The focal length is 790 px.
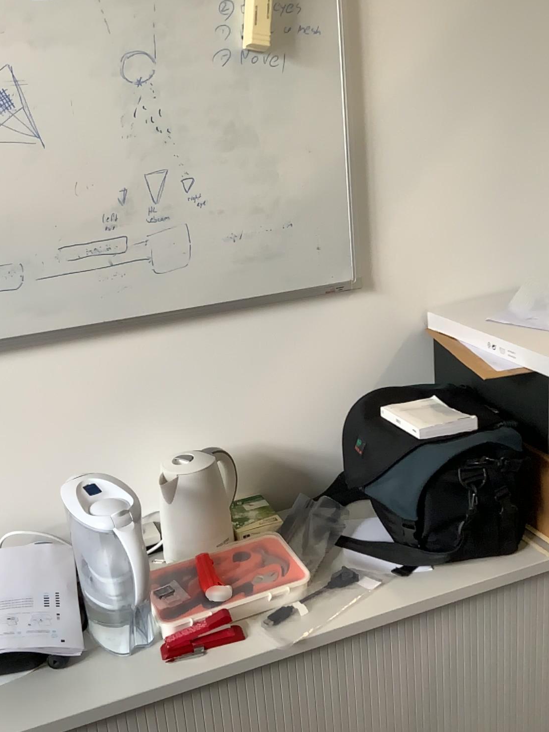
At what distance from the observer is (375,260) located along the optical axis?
1.68 metres

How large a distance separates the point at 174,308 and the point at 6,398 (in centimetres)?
35

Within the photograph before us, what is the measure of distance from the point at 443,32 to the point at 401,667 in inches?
49.1

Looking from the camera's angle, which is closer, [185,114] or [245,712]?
[245,712]

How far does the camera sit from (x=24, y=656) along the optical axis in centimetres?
131

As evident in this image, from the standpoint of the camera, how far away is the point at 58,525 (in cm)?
157

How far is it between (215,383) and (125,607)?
0.51 metres

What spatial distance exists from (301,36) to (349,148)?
0.23 meters

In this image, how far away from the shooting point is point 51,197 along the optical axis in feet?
4.57

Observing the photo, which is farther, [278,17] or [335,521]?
[335,521]

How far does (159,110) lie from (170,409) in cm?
58

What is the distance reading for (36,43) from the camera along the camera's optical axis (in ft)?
4.35

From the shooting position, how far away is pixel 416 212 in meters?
1.69

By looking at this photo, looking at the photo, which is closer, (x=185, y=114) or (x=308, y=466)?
(x=185, y=114)

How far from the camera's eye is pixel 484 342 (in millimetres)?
1560

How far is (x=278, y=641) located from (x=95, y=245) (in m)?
0.76

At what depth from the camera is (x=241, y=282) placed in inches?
62.0

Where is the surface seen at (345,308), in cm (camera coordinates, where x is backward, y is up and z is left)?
(-169, 12, -15)

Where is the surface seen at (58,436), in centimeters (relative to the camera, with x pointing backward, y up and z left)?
(-153, -13, 41)

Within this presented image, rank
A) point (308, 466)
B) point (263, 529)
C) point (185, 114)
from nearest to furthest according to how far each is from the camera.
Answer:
point (185, 114) < point (263, 529) < point (308, 466)

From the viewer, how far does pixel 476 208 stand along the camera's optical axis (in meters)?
1.75

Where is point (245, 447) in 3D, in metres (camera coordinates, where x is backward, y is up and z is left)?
(-1.69, -0.17, 0.06)

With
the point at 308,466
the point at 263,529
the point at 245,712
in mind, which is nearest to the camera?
the point at 245,712
